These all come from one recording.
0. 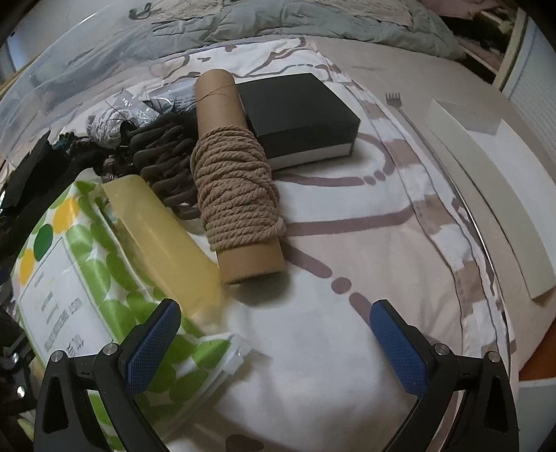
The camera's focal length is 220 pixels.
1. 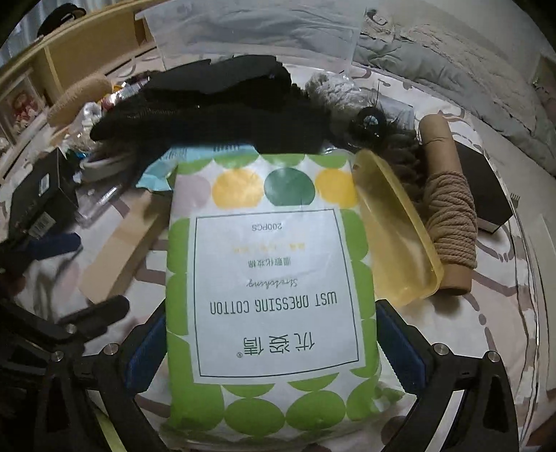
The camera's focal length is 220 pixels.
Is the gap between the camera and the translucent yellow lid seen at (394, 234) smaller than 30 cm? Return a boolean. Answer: True
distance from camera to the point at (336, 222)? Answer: 9.4 cm.
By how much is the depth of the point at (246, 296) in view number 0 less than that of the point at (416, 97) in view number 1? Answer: 22.3 cm.
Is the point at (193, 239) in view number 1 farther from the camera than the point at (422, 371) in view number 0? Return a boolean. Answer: True
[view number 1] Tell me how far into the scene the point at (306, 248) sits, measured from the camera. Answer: 8.9 cm.
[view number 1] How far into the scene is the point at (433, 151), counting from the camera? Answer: 17.4 cm.
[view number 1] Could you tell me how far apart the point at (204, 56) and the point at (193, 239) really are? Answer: 61.5 cm.
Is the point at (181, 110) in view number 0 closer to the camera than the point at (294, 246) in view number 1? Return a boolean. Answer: False
